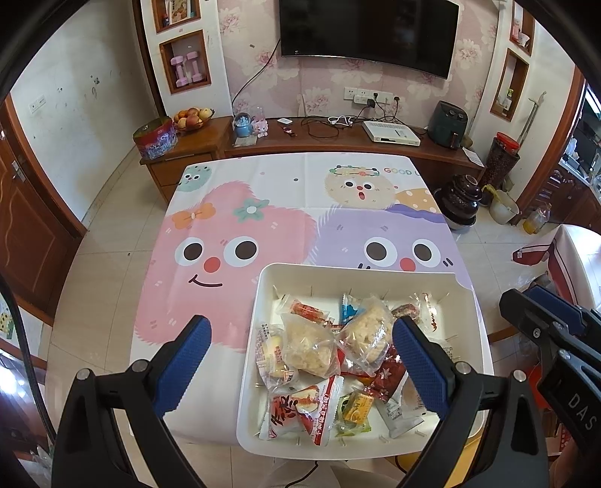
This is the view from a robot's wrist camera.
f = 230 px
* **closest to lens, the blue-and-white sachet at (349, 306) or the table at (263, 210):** The blue-and-white sachet.
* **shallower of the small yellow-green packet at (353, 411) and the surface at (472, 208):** The small yellow-green packet at (353, 411).
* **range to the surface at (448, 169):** 122 centimeters.
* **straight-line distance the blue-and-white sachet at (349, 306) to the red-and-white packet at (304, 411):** 17 centimeters.
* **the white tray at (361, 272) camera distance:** 29 centimeters.
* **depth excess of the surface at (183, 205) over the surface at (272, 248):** 8 centimeters.
